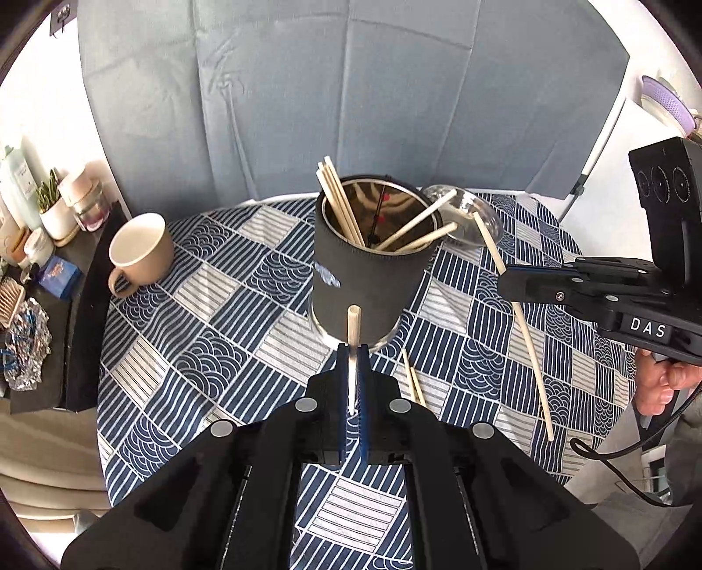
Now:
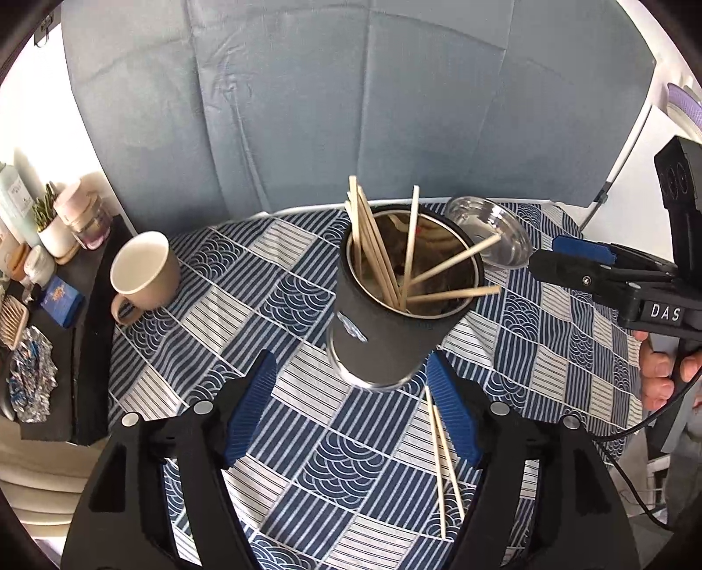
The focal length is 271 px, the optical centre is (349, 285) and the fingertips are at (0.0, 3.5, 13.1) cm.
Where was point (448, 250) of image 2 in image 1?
[410, 211]
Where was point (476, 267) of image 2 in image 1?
[435, 220]
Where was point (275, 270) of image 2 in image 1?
[261, 249]
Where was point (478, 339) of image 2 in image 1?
[452, 308]
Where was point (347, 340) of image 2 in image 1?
[324, 293]
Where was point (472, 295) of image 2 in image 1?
[432, 238]
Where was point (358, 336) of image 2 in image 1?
[333, 282]
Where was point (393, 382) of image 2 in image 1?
[370, 344]
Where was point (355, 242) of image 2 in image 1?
[329, 202]
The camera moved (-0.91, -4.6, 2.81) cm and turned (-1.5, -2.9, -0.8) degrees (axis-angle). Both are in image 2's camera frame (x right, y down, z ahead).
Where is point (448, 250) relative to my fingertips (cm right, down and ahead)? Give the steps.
Match in image 1: (410, 211)
Lens distortion: small
Corrected for the turn = (410, 211) rotated by (1.5, 2.9, 0.8) degrees = (426, 203)
Parallax in y = 203 - 250 = -47 px
Pixels from centre = 203 - 285 = -82 px
Depth = (focal length × move down - pixels from centre × move ahead) / parallax = (271 × (-4.6) - (-82) × 2.81) / (-47) = (-1246.6 - (-230.42)) / (-47) = -1016.18 / (-47) = 21.6 cm
Right of the camera ≈ 8.3 cm
Down from the camera ≈ -3.0 cm
From the fingertips = (right, down, depth) - fingertips = (8.3, -3.0, 21.6) - (0.0, 3.5, 13.1) = (8.3, -6.5, 8.5) cm
Is that point where the fingertips would close? no
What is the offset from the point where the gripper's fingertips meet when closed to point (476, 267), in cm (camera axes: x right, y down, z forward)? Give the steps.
Match in image 1: (435, 220)
Lens distortion: small
Corrected for the turn = (435, 220) rotated by (1.5, 2.9, 0.8) degrees = (452, 213)
Parallax in y = 213 - 267 = -54 px
Pixels from centre = 213 - 285 = -72 px
Depth = (focal length × move down - pixels from centre × move ahead) / parallax = (271 × (-4.6) - (-72) × 2.81) / (-54) = (-1246.6 - (-202.32)) / (-54) = -1044.28 / (-54) = 19.3 cm
Right of the camera ≈ 9.8 cm
Down from the camera ≈ -1.4 cm
From the fingertips = (right, down, depth) - fingertips = (9.8, -1.4, 19.3) - (0.0, 3.5, 13.1) = (9.8, -4.9, 6.2) cm
Is that point where the fingertips would close? no
